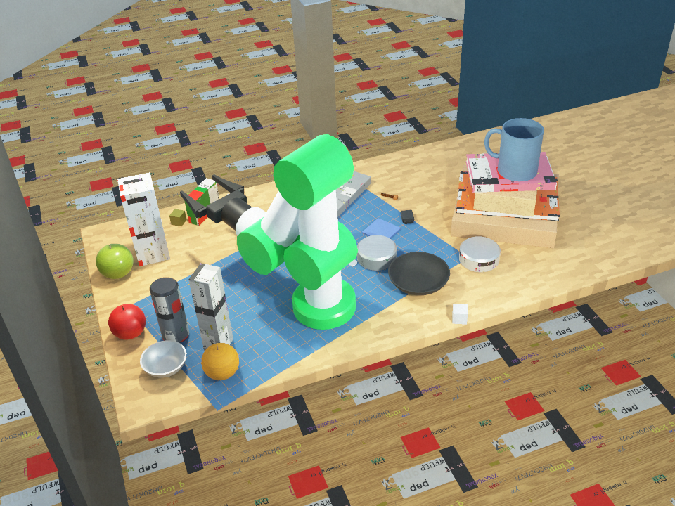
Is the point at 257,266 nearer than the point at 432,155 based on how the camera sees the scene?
Yes

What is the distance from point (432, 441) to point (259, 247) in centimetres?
110.2

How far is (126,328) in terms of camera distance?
144.9 cm

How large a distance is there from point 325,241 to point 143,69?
10.441 feet

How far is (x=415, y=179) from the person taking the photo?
6.132 ft

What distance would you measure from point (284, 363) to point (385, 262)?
32.5cm

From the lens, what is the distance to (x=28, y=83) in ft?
13.578

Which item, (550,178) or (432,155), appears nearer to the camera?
(550,178)

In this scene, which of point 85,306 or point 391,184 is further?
point 85,306

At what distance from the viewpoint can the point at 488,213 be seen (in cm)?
167.2

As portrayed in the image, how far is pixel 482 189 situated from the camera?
164.0cm

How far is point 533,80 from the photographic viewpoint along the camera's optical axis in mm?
3045

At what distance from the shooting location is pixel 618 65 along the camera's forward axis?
315.8 centimetres

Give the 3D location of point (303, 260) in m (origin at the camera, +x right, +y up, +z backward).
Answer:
(-0.062, -0.014, -1.398)

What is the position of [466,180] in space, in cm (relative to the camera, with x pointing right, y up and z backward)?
(29.7, 16.6, -175.7)

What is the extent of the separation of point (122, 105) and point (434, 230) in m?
2.659

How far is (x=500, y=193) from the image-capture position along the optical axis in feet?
5.376

